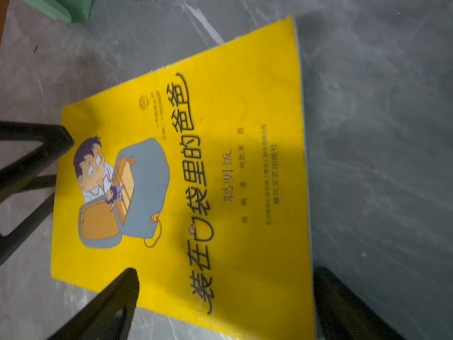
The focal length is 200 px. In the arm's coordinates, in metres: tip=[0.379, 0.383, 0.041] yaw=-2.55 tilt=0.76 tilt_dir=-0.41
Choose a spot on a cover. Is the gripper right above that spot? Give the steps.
Cover: pixel (224, 148)
Going straight down, the gripper lands at: (232, 270)
Offset right in the picture ≈ -0.001 m
Offset up in the picture ≈ 0.061 m
Picture right, in the arm's axes = (cos(yaw), sin(yaw)) = (cos(-2.55), sin(-2.55)) = (-0.830, -0.558)
Picture up, in the arm's axes = (-sin(yaw), cos(yaw)) = (0.558, -0.830)
Move = offset right × picture right + offset up × picture up = -0.001 × (-0.830, -0.558) + 0.061 × (0.558, -0.830) = (0.035, -0.050) m
New position = tip + move = (0.379, 0.383) + (0.035, -0.050) = (0.414, 0.333) m
Distance to move = √(0.035² + (-0.050)²) = 0.061 m
Lined up (within 0.02 m)? 0.061 ≥ 0.02, so no
